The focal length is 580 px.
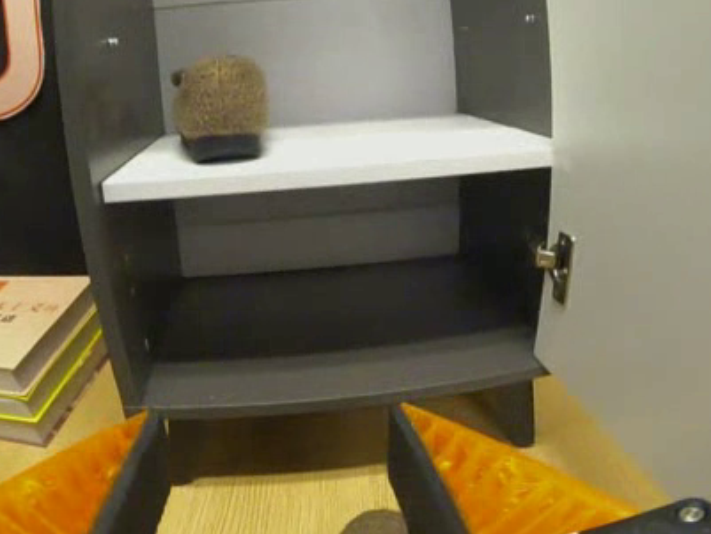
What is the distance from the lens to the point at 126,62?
1.411ft

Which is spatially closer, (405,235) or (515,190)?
(515,190)

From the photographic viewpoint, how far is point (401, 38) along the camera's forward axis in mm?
596

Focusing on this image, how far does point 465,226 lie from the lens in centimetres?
63.7

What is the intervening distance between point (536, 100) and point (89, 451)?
0.446 metres

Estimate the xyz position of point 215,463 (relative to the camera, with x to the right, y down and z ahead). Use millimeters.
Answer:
(-116, 203, 478)

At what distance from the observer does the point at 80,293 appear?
0.589 metres

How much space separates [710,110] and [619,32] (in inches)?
3.39

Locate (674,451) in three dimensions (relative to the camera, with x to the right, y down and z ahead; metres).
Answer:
(0.188, 0.130, 0.288)

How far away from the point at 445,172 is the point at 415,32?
0.996 ft

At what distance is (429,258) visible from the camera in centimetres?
62.0

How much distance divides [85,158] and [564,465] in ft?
1.527

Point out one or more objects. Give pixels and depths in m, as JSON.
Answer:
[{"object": "dark grey shoe cabinet", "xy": [114, 50], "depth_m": 0.396}]

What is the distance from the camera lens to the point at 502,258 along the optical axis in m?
0.537

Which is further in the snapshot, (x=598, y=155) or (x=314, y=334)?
(x=314, y=334)

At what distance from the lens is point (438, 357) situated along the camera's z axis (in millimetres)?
442

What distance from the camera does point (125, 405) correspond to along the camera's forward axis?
0.390 m

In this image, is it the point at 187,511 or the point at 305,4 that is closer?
the point at 187,511
